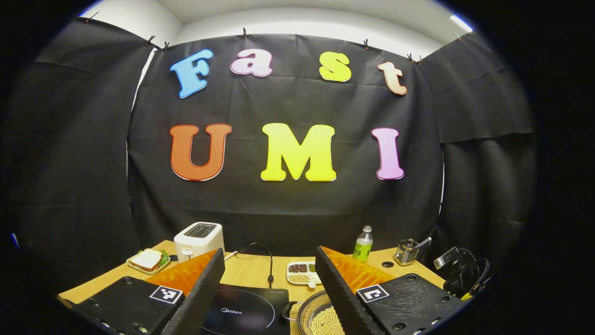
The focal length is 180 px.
<question>Taking depth into account, what's the distance between point x=374, y=97 and point x=253, y=220? A rough figure will do. Reply in plain English.</question>
<answer>Estimated: 934 mm.</answer>
<question>Please tell me the depth of point x=158, y=106 as seen from the camera. A rough figure will do. Reply in plain English.</question>
<answer>Point x=158, y=106 sits about 693 mm away.</answer>
<question>Say the depth of point x=333, y=203. A rough figure will do. Reply in plain English.</question>
<answer>Depth: 796 mm.</answer>
<question>What's the camera depth reading for point x=347, y=138? A rough figure will do. Reply in plain English.</question>
<answer>I'd say 832 mm.</answer>
<question>Need depth of point x=197, y=122 from the camera. A rough figure will do. Reply in plain English.</question>
<answer>Point x=197, y=122 sits about 741 mm away.</answer>
<question>Camera-to-point x=189, y=145 range? A rough figure will do. Reply in plain English.</question>
<answer>Roughly 717 mm.</answer>
<question>Depth reading at point x=253, y=220? A rough figure will do. Reply in plain English.</question>
<answer>745 mm or so.</answer>
<question>Estimate the distance between the camera and point x=374, y=97. A rough figure will do. Reply in plain English.</question>
<answer>Somewhere near 855 mm.</answer>
